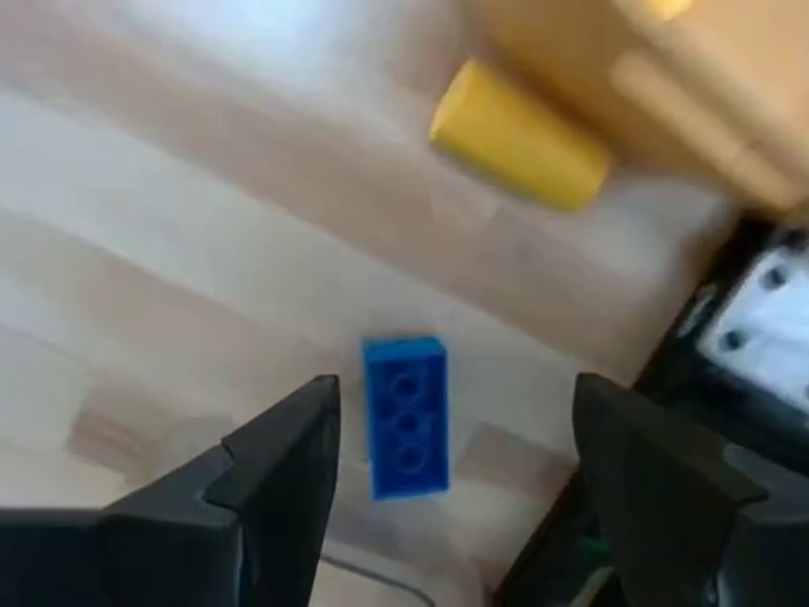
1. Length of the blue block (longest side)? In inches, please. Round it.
3
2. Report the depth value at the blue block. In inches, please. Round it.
9
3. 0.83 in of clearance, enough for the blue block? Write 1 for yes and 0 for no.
0
